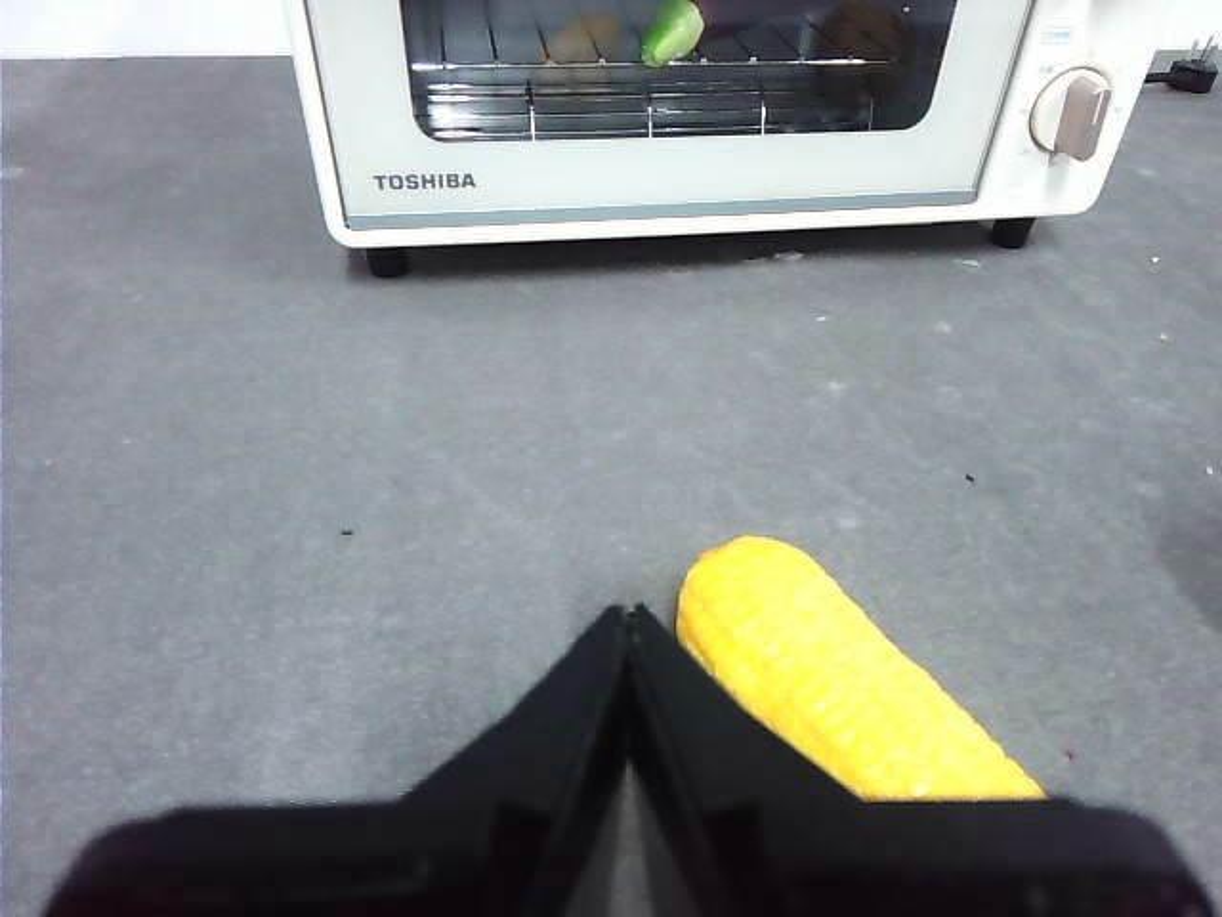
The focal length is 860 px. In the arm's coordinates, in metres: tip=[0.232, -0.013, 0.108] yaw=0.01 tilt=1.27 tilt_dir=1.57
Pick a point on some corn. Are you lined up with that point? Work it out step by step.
Corn: pixel (770, 621)
Spot straight below the gripper: below the image
Gap right in the image ≈ 0.036 m
Gap up in the image ≈ 0.062 m
Image right, in the arm's axes = (cos(yaw), sin(yaw)) = (cos(0.01), sin(0.01)) = (1.000, 0.010)
Image up, in the arm's axes = (-sin(yaw), cos(yaw)) = (-0.010, 1.000)
Move = gap right * image right + gap up * image up = 0.036 * (1.000, 0.010) + 0.062 * (-0.010, 1.000) = (0.035, 0.062) m
New position = tip + move = (0.232, -0.013) + (0.035, 0.062) = (0.267, 0.049) m
Length of the move = sqrt(0.035^2 + 0.062^2) = 0.071 m
Lined up (within 0.02 m)? 0.071 >= 0.02, so no
